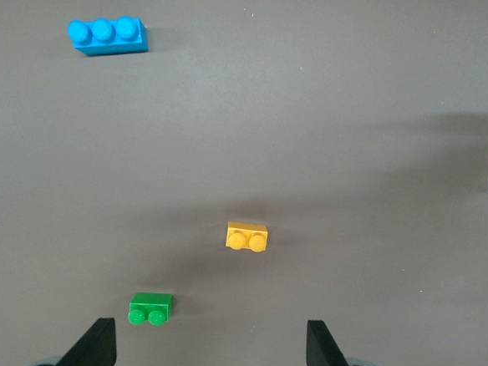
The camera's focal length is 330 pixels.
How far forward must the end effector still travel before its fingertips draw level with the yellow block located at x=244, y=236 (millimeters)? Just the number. 326
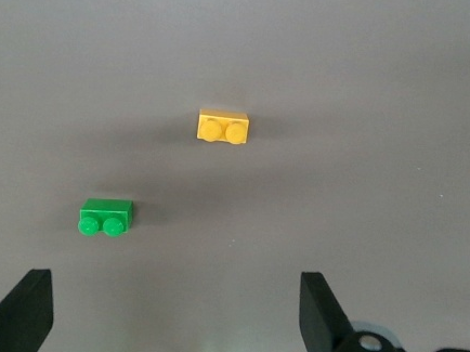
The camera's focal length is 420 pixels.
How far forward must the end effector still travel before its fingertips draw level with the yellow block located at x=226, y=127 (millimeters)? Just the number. 357
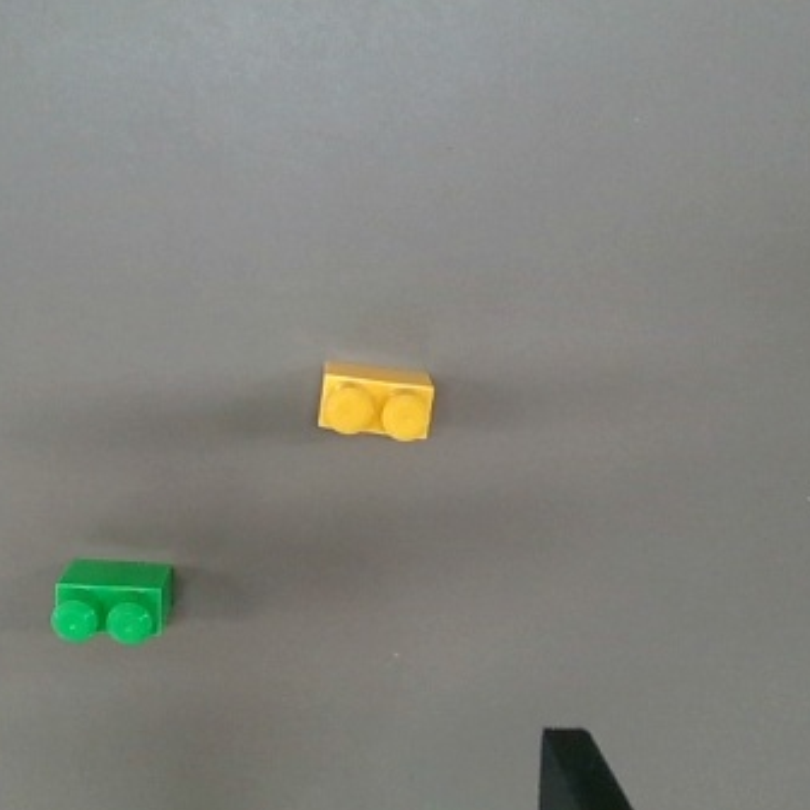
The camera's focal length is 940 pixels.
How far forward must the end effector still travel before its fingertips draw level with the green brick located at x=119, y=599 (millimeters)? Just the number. 377
